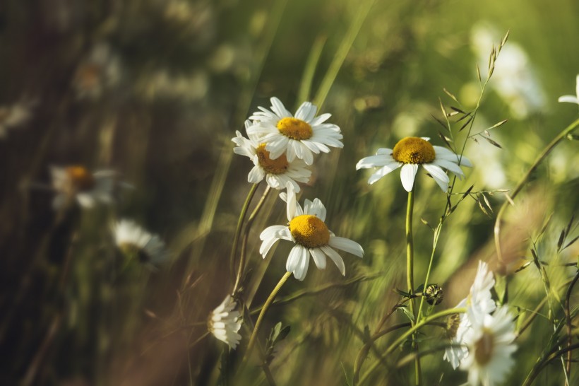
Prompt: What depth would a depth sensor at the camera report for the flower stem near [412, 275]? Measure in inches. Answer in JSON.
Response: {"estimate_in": 11.4}

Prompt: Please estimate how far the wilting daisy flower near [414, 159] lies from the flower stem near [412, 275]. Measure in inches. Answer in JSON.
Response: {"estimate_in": 1.7}

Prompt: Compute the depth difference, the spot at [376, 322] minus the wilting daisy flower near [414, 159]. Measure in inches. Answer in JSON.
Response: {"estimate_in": 2.8}

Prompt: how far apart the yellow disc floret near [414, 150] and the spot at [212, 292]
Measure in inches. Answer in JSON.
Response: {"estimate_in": 4.5}

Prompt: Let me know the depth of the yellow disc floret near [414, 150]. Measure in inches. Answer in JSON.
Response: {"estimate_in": 12.0}

